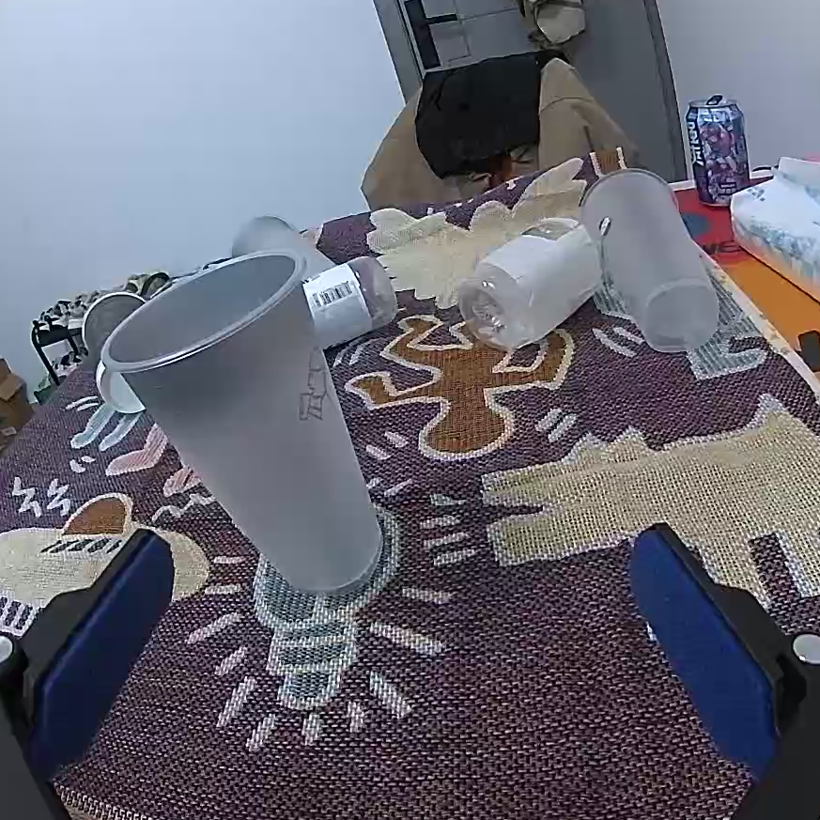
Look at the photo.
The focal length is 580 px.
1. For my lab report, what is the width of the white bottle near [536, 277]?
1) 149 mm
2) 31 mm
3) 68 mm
3
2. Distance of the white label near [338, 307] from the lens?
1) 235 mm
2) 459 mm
2
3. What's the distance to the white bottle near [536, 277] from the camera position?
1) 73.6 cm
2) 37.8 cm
2
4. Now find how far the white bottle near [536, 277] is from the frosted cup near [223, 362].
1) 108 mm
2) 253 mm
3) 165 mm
2
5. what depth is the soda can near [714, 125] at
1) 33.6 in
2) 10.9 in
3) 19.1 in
3
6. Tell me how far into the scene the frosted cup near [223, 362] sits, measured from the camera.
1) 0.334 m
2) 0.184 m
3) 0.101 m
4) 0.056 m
2
